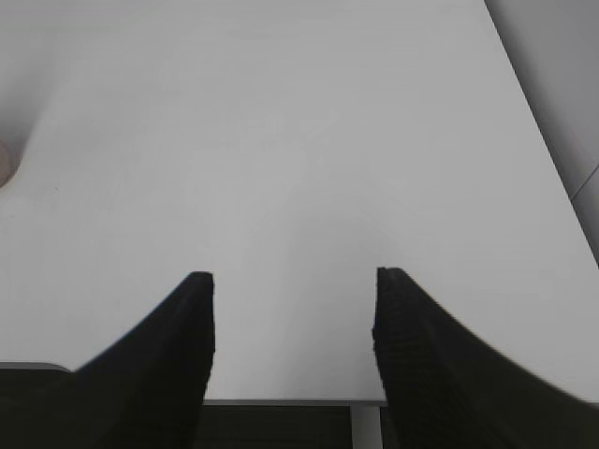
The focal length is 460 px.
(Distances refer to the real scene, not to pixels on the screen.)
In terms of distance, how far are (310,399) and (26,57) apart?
0.509 metres

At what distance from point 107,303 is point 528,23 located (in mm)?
568

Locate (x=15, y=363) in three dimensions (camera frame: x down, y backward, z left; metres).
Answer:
(0.114, -0.339, 0.210)

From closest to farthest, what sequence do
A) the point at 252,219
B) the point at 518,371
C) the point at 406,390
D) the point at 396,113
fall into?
the point at 518,371, the point at 406,390, the point at 252,219, the point at 396,113

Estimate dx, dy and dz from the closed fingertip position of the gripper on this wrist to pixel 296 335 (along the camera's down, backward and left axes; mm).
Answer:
(74, -238, 3)

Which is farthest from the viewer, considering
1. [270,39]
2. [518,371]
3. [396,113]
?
[270,39]

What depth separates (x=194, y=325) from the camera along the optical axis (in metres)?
0.097

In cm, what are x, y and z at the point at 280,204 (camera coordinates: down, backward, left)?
(-0.3, -43.4, 2.0)

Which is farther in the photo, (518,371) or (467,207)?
(467,207)

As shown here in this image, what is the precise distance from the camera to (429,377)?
0.081 meters

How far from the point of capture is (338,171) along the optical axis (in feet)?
1.514

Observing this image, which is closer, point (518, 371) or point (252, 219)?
point (518, 371)

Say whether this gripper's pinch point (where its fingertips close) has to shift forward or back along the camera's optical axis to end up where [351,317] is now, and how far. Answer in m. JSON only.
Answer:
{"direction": "forward", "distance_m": 0.248}

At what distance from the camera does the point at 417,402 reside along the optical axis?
0.087 meters

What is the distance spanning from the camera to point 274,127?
49.7 cm

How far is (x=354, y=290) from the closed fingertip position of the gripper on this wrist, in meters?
0.270

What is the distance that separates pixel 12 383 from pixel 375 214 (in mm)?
319

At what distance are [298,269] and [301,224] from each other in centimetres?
4.7

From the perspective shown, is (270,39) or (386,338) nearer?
(386,338)

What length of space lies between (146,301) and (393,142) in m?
0.290

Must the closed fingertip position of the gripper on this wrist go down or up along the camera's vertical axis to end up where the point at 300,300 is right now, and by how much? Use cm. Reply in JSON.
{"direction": "down", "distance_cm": 5.1}

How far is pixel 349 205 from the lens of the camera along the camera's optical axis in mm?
437

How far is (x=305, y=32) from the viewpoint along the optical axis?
1.983 ft

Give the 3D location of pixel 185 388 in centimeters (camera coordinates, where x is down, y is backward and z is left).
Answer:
(3.6, -9.2, 2.3)

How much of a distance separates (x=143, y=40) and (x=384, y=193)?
14.38 inches

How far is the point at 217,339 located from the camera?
355mm

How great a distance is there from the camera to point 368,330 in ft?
1.191
